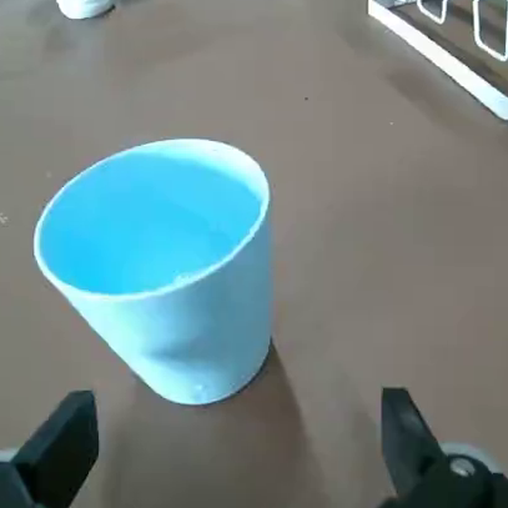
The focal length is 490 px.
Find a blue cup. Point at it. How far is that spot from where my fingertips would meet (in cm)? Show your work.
Where the fingertips would meet: pixel (243, 392), depth ≈ 15.6 cm
Blue cup: pixel (152, 240), depth ≈ 19.8 cm
Forward = object depth − fingertip depth = 19.8 − 15.6 = 4.2 cm
Right of the fingertips ≈ -3.9 cm
Down from the fingertips ≈ -4.8 cm
Distance = √(forward² + right² + down²) = √(4.2² + (-3.9)² + (-4.8)²) = 7.5 cm
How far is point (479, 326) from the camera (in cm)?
20.4
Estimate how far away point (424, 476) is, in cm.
9.4
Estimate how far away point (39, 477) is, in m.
0.107
